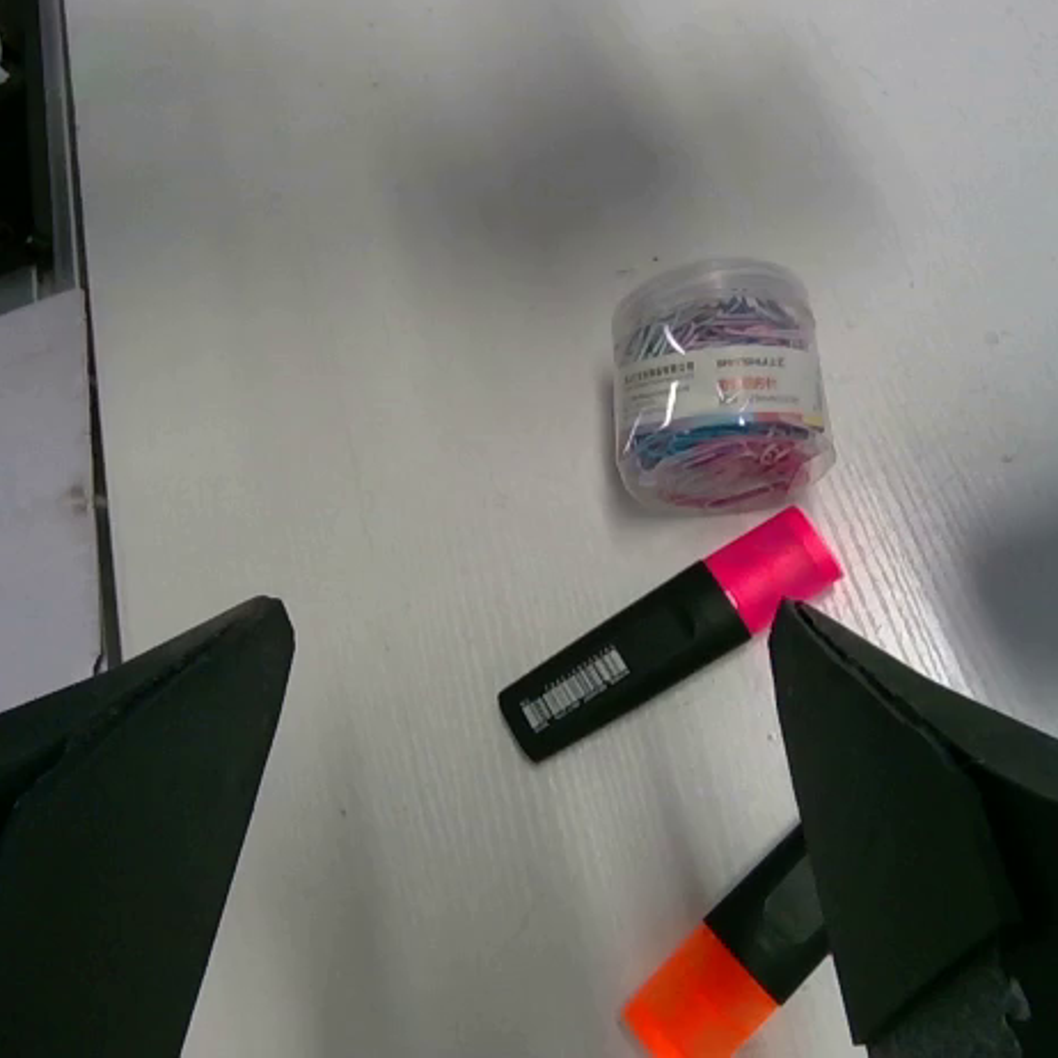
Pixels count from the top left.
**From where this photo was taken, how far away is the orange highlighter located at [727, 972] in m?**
0.225

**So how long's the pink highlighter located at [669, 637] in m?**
0.104

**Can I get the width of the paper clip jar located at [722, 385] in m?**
0.059

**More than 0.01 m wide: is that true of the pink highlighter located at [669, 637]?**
yes

